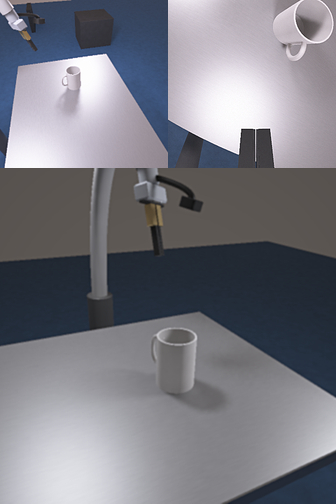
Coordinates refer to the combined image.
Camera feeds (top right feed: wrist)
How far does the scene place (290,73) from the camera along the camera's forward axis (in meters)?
0.370

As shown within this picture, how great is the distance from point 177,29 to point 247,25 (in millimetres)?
161

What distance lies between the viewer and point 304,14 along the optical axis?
313 mm

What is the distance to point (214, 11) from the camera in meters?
0.311

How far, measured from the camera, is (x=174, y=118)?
13.52 inches

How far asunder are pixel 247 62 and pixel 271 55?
0.189 feet

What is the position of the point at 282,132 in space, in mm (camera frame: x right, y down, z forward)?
(83, 130, 400)

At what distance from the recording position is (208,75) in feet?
1.109

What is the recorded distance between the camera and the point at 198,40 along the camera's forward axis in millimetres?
319

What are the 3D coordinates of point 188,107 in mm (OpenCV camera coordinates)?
(-151, 56, 344)

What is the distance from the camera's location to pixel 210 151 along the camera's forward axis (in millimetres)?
1155

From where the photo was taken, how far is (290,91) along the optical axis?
37.9 centimetres

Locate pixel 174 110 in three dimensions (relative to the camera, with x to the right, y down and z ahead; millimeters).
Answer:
(-188, 65, 340)

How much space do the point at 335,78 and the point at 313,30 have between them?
17.0 cm

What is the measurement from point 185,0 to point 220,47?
139 mm

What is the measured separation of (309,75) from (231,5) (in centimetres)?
25.4

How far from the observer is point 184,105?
0.342m
